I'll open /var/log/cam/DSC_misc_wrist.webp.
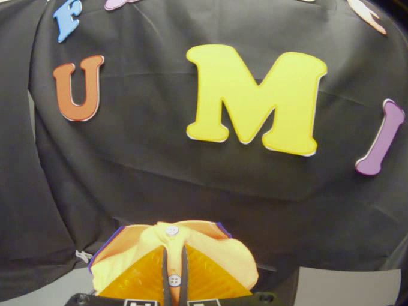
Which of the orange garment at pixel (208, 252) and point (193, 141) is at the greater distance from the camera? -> point (193, 141)
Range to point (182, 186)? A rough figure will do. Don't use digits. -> sixty-five centimetres
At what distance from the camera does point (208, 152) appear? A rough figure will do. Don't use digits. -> fifty-seven centimetres
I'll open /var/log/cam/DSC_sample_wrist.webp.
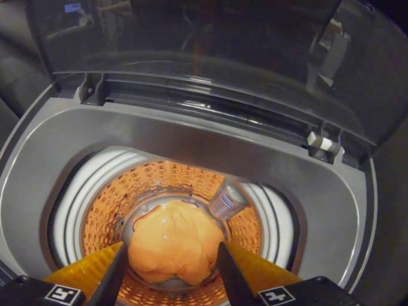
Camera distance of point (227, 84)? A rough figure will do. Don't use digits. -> sixteen centimetres
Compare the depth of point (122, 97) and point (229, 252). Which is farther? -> point (122, 97)
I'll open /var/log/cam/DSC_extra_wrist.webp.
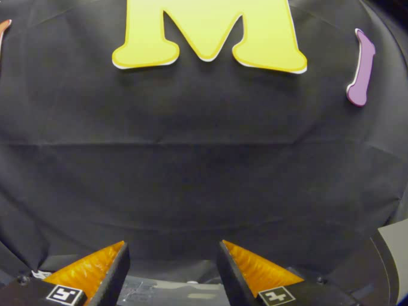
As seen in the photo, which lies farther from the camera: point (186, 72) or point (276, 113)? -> point (276, 113)
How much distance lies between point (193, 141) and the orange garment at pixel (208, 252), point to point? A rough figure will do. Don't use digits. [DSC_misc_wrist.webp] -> forty-six centimetres
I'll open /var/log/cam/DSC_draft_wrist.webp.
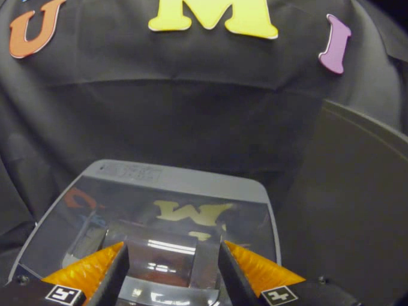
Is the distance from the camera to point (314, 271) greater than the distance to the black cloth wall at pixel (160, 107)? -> yes
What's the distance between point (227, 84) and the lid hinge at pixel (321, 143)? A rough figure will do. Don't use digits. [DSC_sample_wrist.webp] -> eleven centimetres
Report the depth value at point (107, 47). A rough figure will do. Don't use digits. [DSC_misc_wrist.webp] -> forty-nine centimetres
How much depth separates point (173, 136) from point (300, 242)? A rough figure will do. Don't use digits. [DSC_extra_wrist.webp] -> twenty-nine centimetres
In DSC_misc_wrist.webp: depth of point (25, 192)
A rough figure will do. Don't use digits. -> sixty-one centimetres
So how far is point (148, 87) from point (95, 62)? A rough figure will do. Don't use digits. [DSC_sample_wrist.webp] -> seven centimetres
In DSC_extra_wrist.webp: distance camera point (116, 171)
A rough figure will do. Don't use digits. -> forty-one centimetres
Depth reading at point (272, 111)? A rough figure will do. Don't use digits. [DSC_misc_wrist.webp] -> forty-six centimetres
